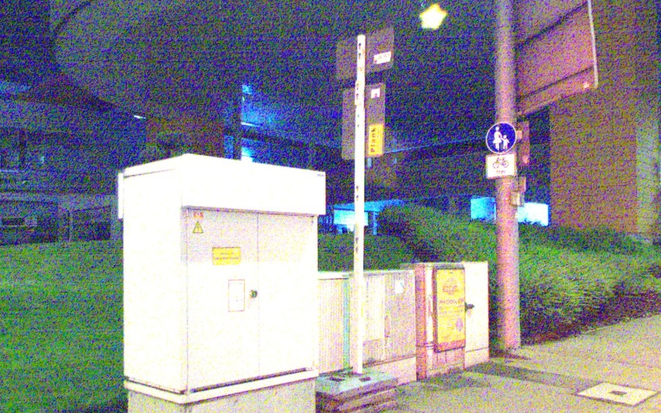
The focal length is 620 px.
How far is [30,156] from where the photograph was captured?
57046 millimetres

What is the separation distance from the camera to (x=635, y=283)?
16.2 m

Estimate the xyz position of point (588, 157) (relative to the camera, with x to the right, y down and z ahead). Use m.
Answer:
(10.37, -1.88, 26.85)

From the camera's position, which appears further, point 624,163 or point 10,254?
point 624,163

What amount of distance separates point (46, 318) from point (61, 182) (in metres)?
46.0

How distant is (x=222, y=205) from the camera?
4.00 m

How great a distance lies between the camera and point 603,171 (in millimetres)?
26463

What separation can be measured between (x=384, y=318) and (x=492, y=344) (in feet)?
9.31

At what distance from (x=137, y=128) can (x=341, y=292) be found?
52135 mm

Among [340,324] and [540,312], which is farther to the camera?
[540,312]

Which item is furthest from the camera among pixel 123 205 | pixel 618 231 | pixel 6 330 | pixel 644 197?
pixel 644 197

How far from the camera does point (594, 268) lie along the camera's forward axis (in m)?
11.9

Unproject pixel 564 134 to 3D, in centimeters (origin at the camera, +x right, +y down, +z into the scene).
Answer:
(966, -285, 2753)

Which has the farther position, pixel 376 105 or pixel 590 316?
pixel 590 316

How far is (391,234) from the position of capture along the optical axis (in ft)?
54.2

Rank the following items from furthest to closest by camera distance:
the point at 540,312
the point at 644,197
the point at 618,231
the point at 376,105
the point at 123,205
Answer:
the point at 644,197, the point at 618,231, the point at 540,312, the point at 376,105, the point at 123,205

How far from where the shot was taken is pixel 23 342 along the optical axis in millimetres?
5601

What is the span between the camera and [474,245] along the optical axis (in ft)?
39.9

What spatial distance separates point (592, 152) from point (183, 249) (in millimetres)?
25753

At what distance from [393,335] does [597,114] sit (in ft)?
76.8

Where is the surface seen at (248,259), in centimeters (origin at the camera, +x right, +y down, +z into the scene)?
(-57, 35, 420)

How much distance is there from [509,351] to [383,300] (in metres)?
2.84

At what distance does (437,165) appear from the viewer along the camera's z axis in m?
47.7
